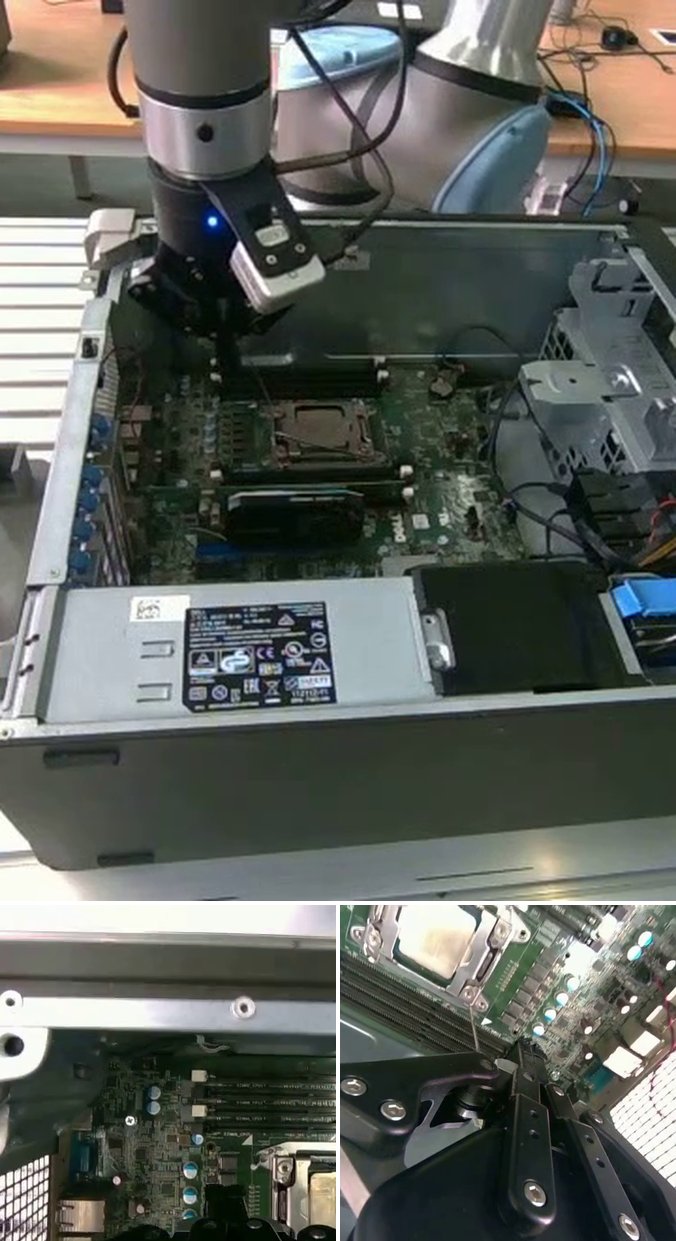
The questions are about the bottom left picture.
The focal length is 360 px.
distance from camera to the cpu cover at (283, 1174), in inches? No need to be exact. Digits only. 8
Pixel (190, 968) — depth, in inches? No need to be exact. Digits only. 3
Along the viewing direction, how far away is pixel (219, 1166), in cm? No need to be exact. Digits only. 22
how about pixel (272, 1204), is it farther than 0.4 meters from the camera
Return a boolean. false
